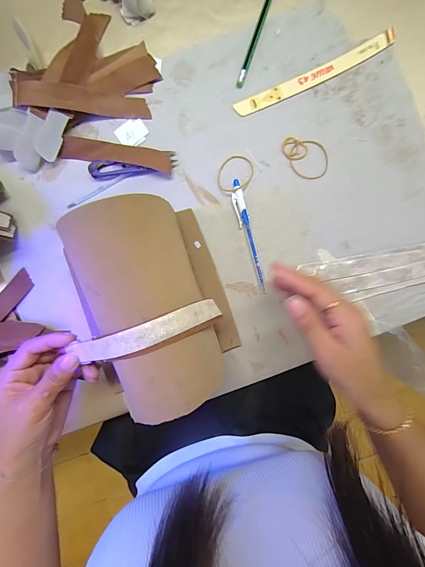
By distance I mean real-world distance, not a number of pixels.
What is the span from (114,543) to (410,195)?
448mm

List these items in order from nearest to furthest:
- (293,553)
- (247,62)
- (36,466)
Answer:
(293,553), (36,466), (247,62)

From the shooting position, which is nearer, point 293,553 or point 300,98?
point 293,553

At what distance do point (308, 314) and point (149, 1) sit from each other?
1.277 feet

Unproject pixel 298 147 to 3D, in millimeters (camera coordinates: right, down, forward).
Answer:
(104, -163, 344)

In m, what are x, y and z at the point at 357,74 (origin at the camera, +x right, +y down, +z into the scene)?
(0.172, -0.248, 0.340)

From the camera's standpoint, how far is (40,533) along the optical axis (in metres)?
0.28

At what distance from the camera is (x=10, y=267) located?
0.35m

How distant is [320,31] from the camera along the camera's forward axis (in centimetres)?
33.8

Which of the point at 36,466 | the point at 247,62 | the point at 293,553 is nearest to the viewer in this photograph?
the point at 293,553

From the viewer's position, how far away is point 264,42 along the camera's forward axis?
336mm

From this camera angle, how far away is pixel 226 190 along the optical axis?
0.34 metres

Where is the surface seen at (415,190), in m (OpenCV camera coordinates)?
(0.243, -0.111, 0.342)

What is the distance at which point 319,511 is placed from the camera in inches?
7.64

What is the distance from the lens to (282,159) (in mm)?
344

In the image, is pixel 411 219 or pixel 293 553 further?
pixel 411 219

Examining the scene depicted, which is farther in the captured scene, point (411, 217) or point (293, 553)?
point (411, 217)

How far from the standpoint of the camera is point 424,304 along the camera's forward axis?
13.77 inches

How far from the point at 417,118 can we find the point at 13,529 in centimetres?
60.9

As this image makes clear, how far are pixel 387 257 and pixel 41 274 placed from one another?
41.9 centimetres

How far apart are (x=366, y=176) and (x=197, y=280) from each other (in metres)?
0.24

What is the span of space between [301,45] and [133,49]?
0.645 feet

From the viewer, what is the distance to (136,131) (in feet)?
1.11
